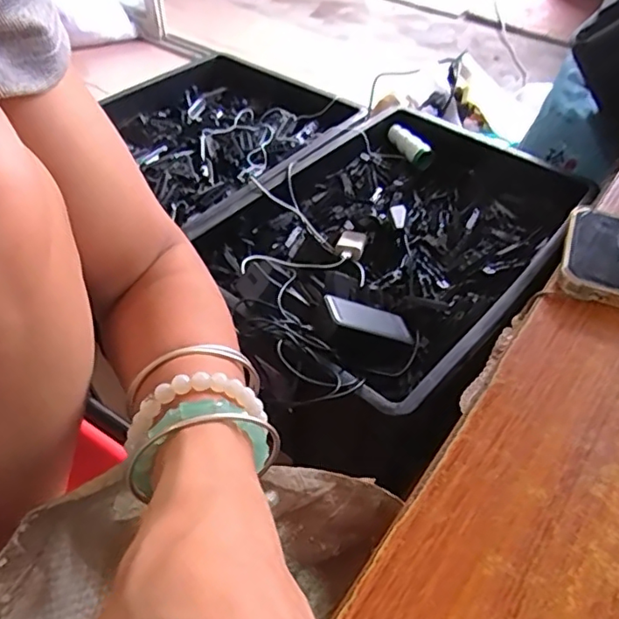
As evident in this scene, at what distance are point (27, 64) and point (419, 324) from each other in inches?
24.70

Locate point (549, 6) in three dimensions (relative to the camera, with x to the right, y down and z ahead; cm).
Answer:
(97.8, -123.5, 230.9)

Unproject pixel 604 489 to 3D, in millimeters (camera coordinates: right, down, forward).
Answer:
(134, 82, 258)

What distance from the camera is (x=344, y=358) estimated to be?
2.169 ft

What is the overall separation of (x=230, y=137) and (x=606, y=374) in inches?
35.42

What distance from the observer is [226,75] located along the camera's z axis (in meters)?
1.217

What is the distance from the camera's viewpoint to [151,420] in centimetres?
22.5

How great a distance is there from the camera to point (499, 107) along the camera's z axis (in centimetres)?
137.4

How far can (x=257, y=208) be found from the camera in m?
0.909

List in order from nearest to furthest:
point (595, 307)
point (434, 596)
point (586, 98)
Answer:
point (434, 596) → point (595, 307) → point (586, 98)

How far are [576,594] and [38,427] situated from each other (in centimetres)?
22.6

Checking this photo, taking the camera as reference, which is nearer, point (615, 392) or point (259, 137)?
point (615, 392)

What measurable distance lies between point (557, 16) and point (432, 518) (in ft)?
8.293

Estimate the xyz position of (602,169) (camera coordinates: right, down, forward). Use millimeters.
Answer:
(512, -245, 989)

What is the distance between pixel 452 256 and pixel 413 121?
32.3cm

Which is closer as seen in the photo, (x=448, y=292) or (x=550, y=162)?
(x=448, y=292)

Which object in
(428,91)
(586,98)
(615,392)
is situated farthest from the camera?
(428,91)

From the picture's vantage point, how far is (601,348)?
317 mm

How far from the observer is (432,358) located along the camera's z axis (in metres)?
0.736

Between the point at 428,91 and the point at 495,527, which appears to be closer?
the point at 495,527

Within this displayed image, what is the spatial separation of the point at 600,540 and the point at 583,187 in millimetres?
786

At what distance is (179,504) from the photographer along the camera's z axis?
0.539ft

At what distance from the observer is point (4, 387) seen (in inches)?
7.67
